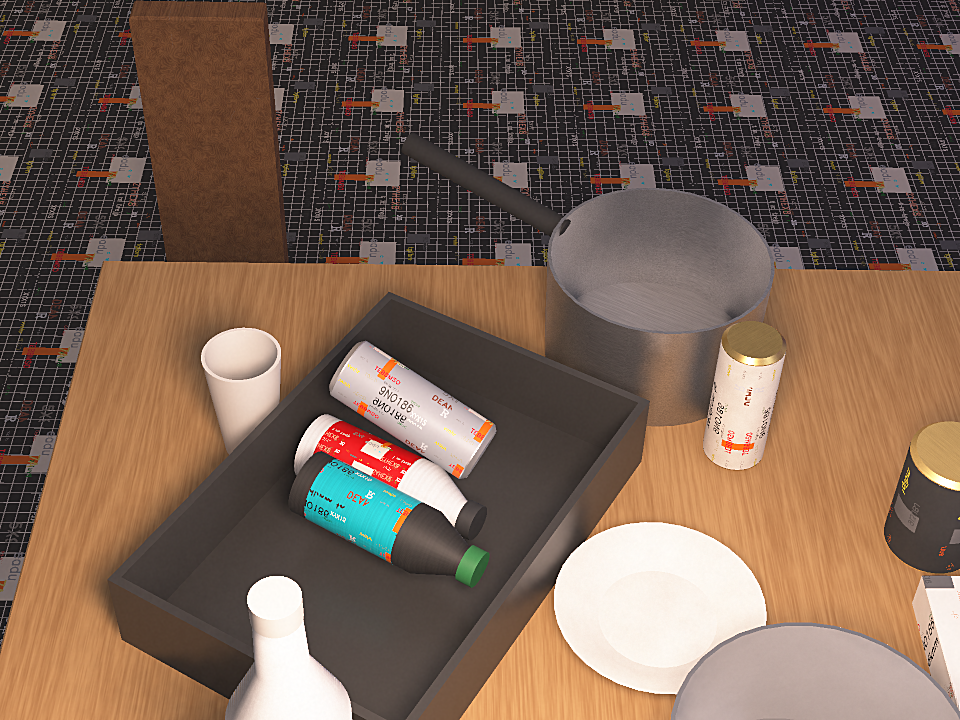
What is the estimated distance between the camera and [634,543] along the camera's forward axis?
1.24m

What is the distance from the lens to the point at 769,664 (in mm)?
1089

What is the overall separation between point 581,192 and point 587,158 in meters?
0.11

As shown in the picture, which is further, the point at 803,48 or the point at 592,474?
the point at 803,48

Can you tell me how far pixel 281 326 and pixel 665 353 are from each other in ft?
1.24

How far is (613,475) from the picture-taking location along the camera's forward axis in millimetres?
1261

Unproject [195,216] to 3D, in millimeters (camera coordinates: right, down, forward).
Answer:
(-468, -236, 2512)

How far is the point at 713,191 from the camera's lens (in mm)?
2924

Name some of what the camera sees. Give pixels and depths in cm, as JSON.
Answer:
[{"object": "plate", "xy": [653, 602], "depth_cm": 121.1}, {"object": "pot", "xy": [637, 283], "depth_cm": 149.0}]

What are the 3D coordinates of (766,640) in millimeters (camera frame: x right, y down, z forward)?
(201, 196, 1069)

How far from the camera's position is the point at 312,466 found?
3.937 feet

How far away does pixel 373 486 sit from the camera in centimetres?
119.1

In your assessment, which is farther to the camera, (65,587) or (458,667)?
(65,587)

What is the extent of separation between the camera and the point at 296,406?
1276 mm

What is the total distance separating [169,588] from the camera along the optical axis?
3.941 feet

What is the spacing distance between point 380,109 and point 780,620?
2.07m

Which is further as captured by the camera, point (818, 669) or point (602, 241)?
point (602, 241)

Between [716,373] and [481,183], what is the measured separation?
0.29 meters
